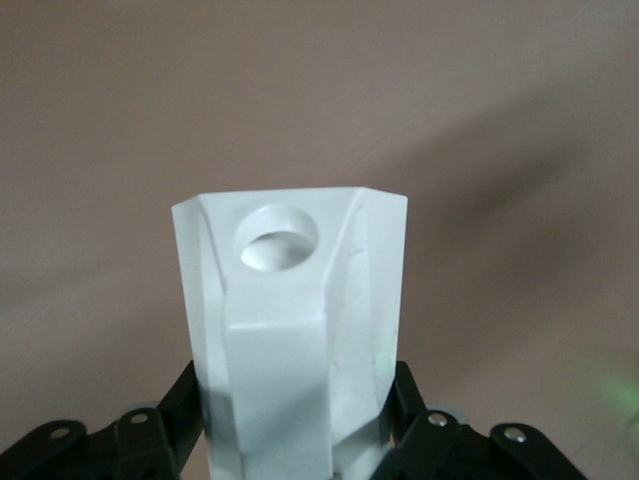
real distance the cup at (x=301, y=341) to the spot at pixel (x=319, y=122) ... 45.8 cm.
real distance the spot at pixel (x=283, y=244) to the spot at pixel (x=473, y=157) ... 52.2 cm.
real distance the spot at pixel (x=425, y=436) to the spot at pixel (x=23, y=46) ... 56.4 cm.
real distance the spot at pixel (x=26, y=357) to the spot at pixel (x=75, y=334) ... 5.6 cm.
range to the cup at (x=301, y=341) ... 9.6 cm.
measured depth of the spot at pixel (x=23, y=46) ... 43.4 cm.
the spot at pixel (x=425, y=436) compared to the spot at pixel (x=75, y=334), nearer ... The spot at pixel (x=425, y=436).
